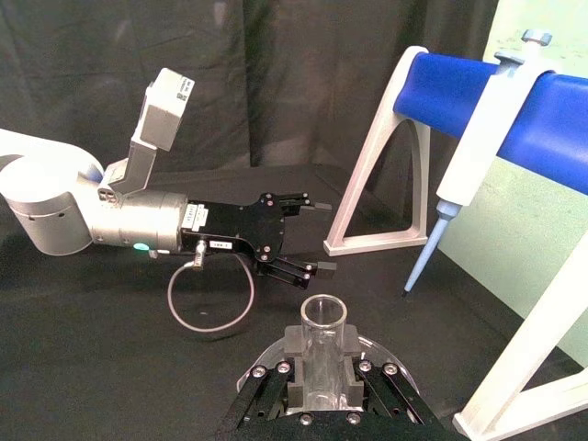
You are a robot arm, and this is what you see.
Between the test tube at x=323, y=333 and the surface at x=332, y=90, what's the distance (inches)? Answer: ~27.3 in
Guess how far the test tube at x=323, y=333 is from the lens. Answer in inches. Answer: ~5.4 in
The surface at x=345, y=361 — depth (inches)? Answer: ~5.6 in
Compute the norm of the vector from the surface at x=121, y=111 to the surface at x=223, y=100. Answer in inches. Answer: ~7.4 in
